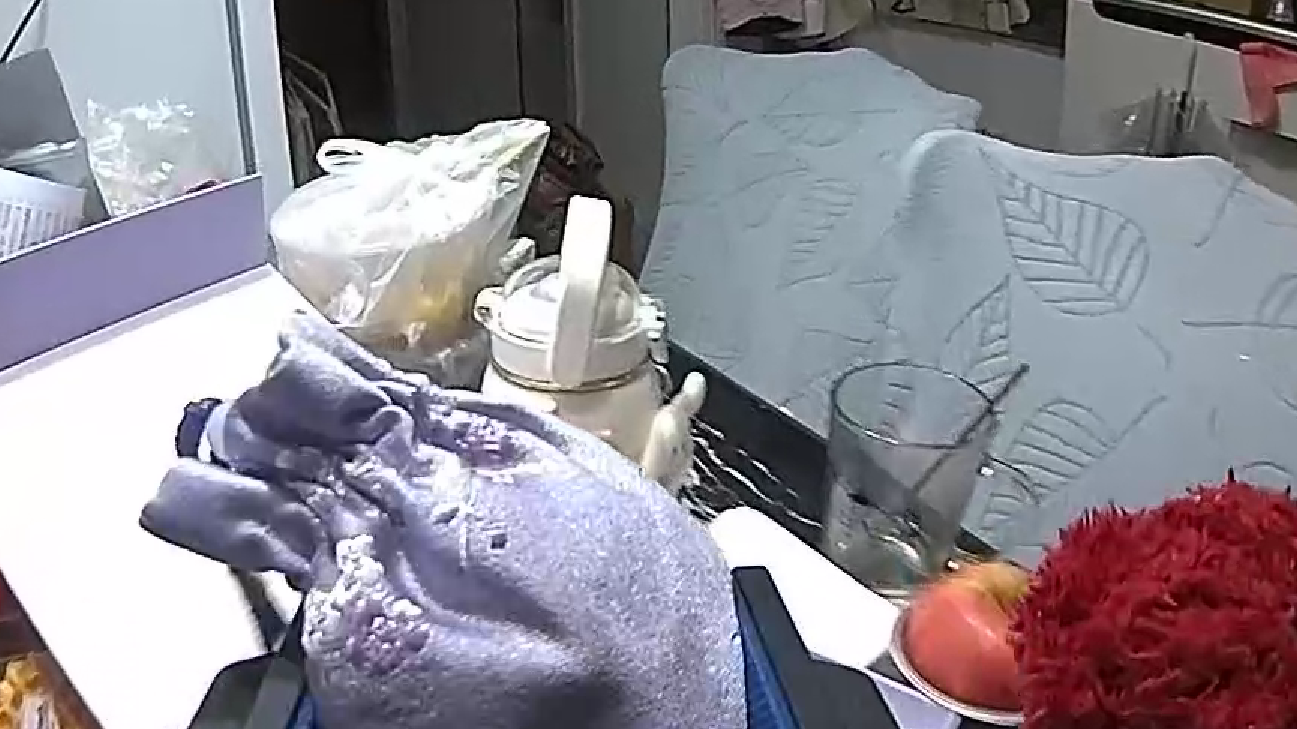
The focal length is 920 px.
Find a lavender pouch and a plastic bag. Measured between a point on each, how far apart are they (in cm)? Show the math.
Lavender pouch: pixel (510, 650), depth ≈ 8.3 cm
Plastic bag: pixel (404, 227), depth ≈ 51.5 cm
Offset in the image plane ≈ 11.8 cm
Depth offset = 51.5 − 8.3 = 43.2 cm
Total distance = √(offset in the image plane² + depth offset²) = √(11.8² + 43.2²) = 44.8 cm
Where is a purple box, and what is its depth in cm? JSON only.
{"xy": [75, 272], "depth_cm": 42.1}
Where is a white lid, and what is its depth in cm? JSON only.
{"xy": [120, 528], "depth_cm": 36.7}
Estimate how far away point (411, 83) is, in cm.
384.9
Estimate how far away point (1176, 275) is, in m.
0.51
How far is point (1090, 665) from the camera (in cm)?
10.0
